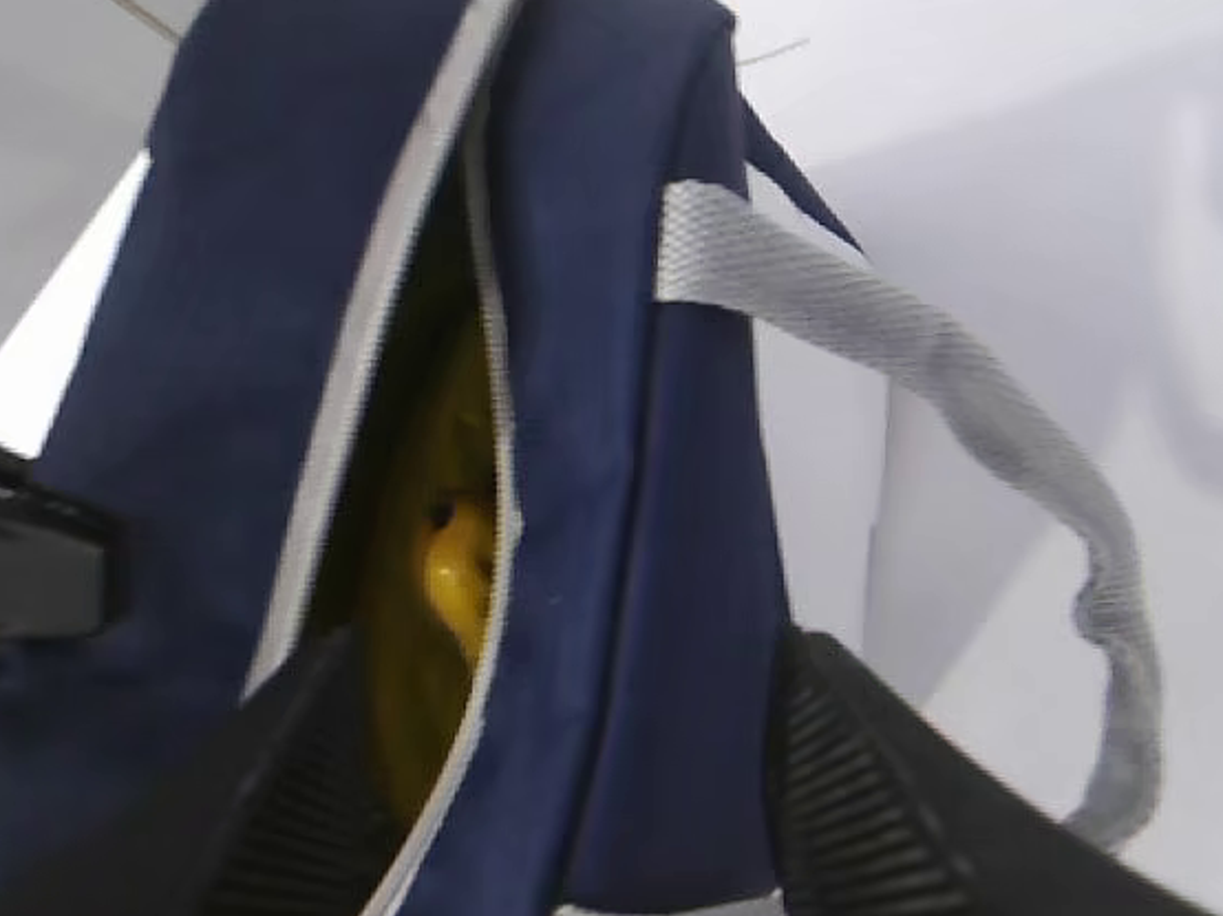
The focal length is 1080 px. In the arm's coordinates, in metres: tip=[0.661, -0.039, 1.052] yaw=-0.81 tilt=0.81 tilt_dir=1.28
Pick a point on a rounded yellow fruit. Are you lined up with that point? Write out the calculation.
Rounded yellow fruit: pixel (442, 566)
Spot straight below the gripper: (712, 715)
Error right in the picture ≈ -0.078 m
Error up in the picture ≈ 0.037 m
Picture right, in the arm's axes = (cos(yaw), sin(yaw)) = (cos(-0.81), sin(-0.81)) = (0.689, -0.724)
Picture up, in the arm's axes = (-sin(yaw), cos(yaw)) = (0.724, 0.689)
Move = error right × picture right + error up × picture up = -0.078 × (0.689, -0.724) + 0.037 × (0.724, 0.689) = (-0.027, 0.082) m
New position = tip + move = (0.661, -0.039) + (-0.027, 0.082) = (0.634, 0.043) m
Length of the move = √((-0.027)² + 0.082²) = 0.086 m
Lined up (within 0.02 m)? 0.086 ≥ 0.02, so no
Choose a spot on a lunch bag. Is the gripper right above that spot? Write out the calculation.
Lunch bag: pixel (619, 385)
Spot straight below the gripper: (712, 715)
Error right in the picture ≈ -0.005 m
Error up in the picture ≈ 0.049 m
Picture right, in the arm's axes = (cos(yaw), sin(yaw)) = (cos(-0.81), sin(-0.81)) = (0.689, -0.724)
Picture up, in the arm's axes = (-sin(yaw), cos(yaw)) = (0.724, 0.689)
Move = error right × picture right + error up × picture up = -0.005 × (0.689, -0.724) + 0.049 × (0.724, 0.689) = (0.032, 0.037) m
New position = tip + move = (0.661, -0.039) + (0.032, 0.037) = (0.693, -0.002) m
Length of the move = √(0.032² + 0.037²) = 0.049 m
Lined up (within 0.02 m)? 0.049 ≥ 0.02, so no
